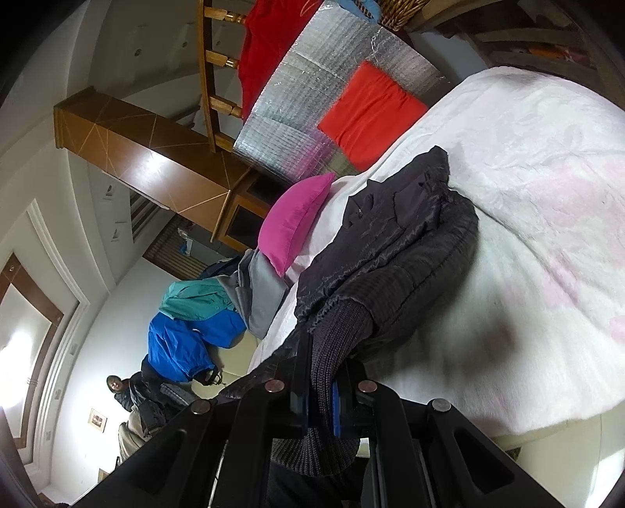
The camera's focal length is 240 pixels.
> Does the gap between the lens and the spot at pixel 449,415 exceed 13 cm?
Nope
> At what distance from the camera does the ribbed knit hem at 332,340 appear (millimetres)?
~110 mm
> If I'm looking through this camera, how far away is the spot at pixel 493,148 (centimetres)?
~28.0 cm
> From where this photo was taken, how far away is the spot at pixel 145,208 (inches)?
~128.6 in
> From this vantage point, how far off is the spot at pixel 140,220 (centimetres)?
~324.9 cm
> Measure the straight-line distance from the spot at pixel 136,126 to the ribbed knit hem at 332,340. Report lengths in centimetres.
~163.3 cm
